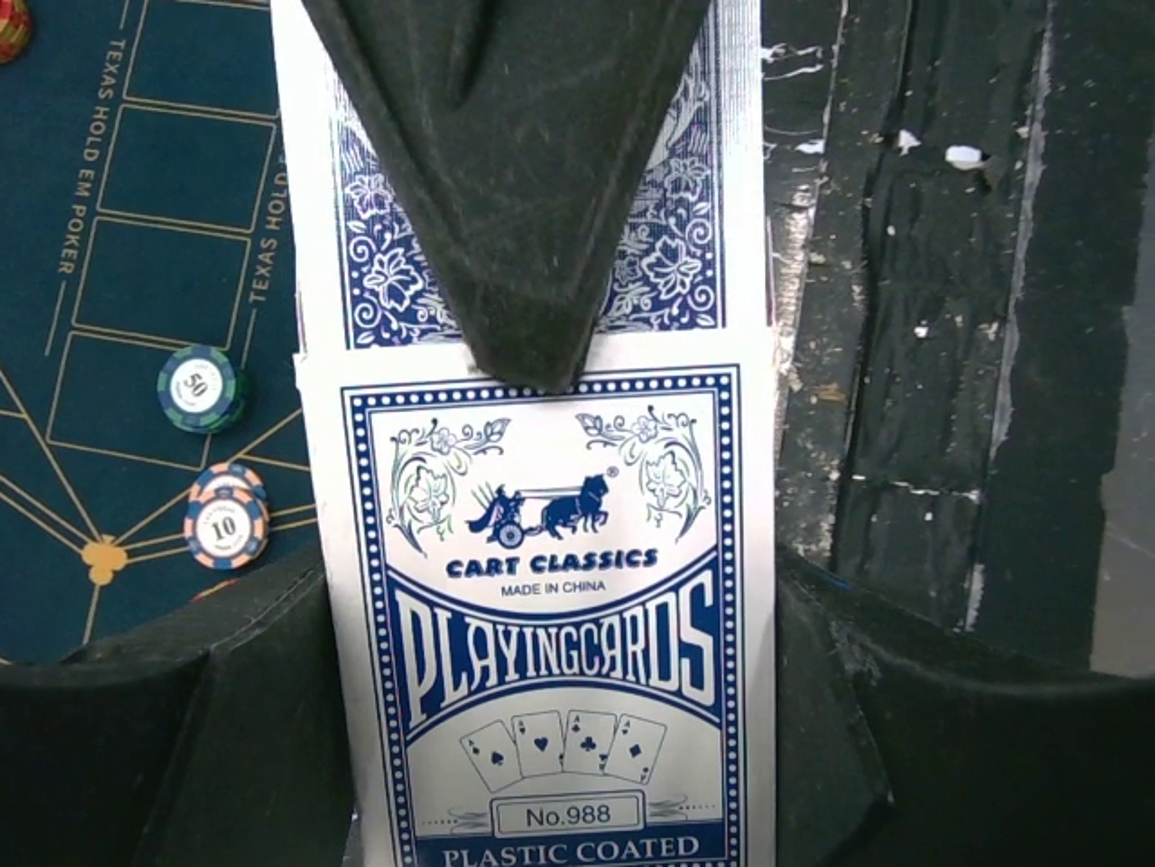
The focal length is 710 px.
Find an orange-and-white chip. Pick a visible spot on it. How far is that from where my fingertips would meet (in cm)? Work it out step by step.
Where the fingertips would meet: at (555, 525), depth ≈ 14.9 cm
Orange-and-white chip: at (226, 524), depth ≈ 34.2 cm
Ahead = object depth - fingertip depth = 34.2 - 14.9 = 19.3 cm
Right of the fingertips ≈ -16.2 cm
Down from the fingertips ≈ 2.3 cm
Total distance = sqrt(ahead^2 + right^2 + down^2) = sqrt(19.3^2 + (-16.2)^2 + 2.3^2) = 25.3 cm
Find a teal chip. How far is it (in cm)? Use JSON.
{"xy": [201, 387], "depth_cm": 34.1}
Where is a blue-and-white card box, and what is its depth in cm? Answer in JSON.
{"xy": [562, 616], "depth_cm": 10.0}
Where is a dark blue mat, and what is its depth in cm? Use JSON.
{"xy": [127, 217], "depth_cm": 37.2}
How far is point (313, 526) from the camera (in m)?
0.352
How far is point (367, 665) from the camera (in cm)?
10.1
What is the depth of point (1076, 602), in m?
0.327
